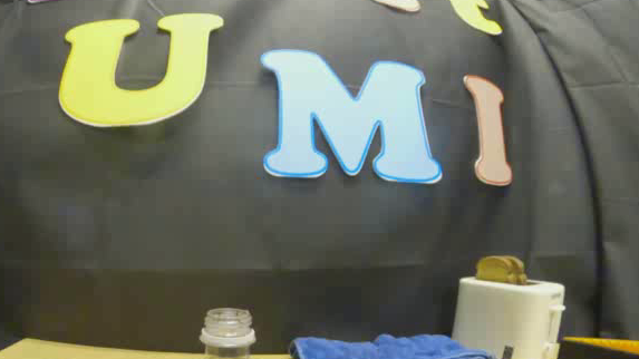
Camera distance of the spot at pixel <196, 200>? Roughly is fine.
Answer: I'd estimate 61 cm.
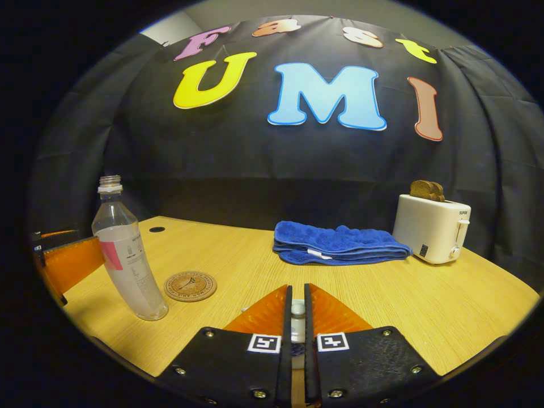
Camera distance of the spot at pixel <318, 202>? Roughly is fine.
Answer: I'd estimate 55 cm.
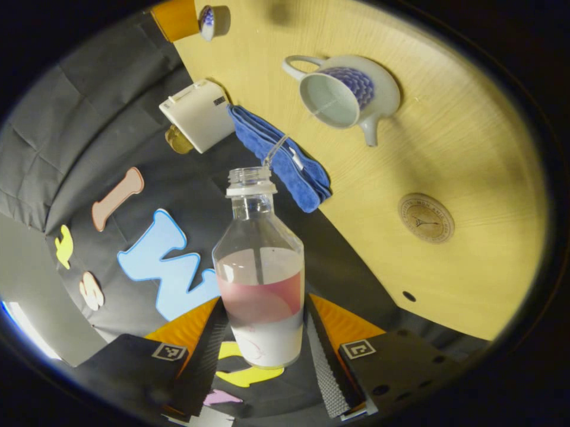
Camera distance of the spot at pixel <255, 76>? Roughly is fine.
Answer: I'd estimate 27 cm.
